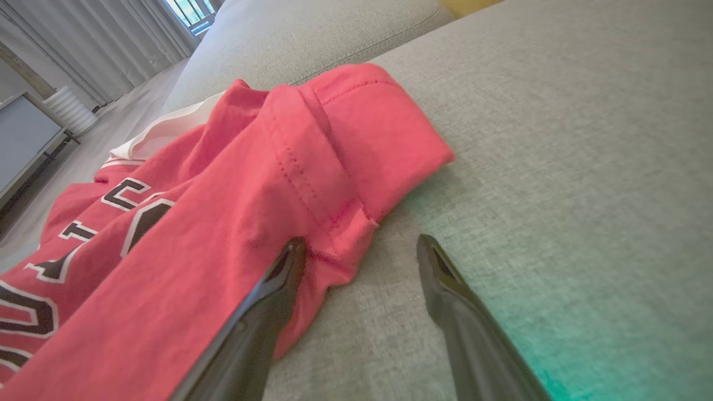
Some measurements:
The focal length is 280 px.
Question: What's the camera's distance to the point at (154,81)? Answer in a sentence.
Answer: The camera sees the point at (154,81) at a depth of 2705 mm.

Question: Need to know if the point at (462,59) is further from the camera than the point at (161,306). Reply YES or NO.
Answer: YES.

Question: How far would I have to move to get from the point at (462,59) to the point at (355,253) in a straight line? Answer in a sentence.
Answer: Measured in 3D, the distance from the point at (462,59) to the point at (355,253) is 166 mm.

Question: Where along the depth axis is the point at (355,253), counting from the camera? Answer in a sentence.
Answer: The camera sees the point at (355,253) at a depth of 98 mm.

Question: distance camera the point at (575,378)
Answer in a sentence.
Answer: In camera coordinates, the point at (575,378) has a depth of 68 mm.

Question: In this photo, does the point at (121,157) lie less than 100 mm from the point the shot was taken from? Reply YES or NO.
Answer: NO.

